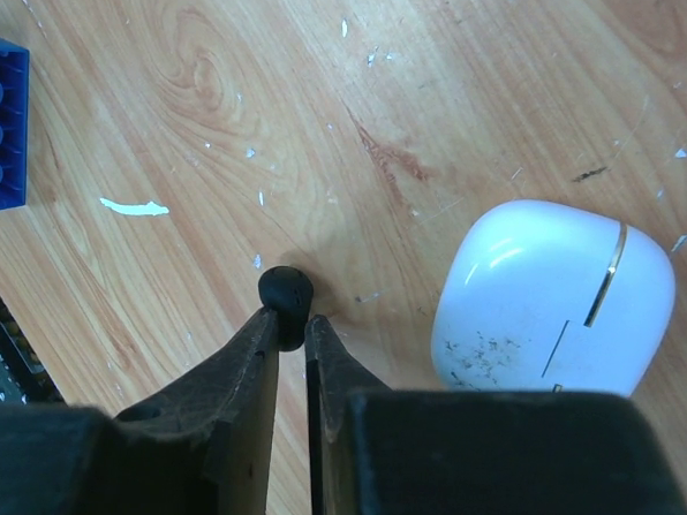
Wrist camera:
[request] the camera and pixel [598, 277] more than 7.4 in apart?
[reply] No
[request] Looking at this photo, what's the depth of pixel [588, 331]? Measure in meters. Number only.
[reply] 0.104
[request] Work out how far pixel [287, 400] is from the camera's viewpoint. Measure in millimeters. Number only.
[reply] 174
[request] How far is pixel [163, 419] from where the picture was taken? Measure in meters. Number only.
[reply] 0.070
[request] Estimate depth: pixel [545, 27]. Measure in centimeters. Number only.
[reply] 11.2
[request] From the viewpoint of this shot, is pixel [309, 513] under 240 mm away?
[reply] Yes
